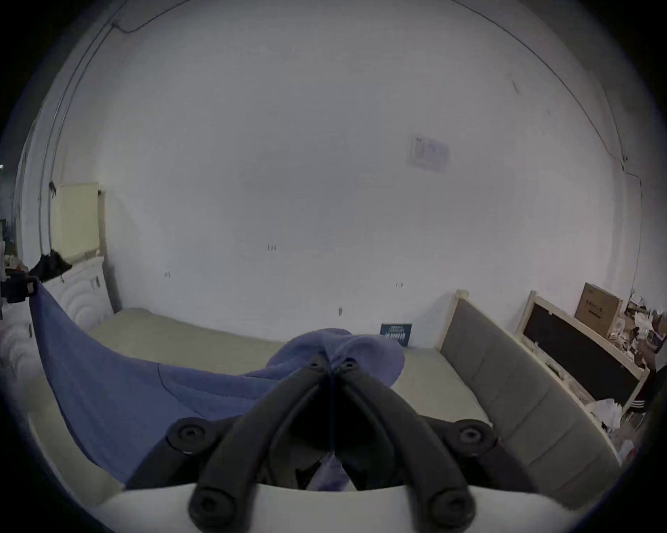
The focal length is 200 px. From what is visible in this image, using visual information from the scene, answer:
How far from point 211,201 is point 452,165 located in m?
1.16

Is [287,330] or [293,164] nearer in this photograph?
[293,164]

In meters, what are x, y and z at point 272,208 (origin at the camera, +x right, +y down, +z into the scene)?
(-0.264, -0.248, 0.820)

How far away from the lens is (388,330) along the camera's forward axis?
100.8cm

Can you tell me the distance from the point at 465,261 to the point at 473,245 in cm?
9.8

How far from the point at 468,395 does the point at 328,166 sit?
3.700 feet

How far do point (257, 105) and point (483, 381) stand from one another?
1513mm

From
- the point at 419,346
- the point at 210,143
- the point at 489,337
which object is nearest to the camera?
the point at 489,337

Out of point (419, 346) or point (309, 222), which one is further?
point (419, 346)

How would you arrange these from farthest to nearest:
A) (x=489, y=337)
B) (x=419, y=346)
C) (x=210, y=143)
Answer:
(x=419, y=346), (x=210, y=143), (x=489, y=337)

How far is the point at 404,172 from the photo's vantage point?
2.607 feet

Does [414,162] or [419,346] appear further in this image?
[419,346]

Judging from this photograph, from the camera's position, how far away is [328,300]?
3.117 feet

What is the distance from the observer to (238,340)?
914mm

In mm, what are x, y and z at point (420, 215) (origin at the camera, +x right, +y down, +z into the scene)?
(400, -234, 852)

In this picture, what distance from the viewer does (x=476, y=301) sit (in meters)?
0.99

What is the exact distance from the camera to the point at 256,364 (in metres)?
0.78

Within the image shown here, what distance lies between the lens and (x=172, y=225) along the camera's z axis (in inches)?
31.83

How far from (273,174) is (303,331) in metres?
0.76

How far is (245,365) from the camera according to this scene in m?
0.75

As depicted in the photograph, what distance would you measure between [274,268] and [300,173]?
43.4cm

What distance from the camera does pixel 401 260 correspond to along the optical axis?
2.981 ft

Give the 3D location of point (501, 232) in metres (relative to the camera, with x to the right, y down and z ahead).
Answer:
(0.968, -0.193, 0.884)
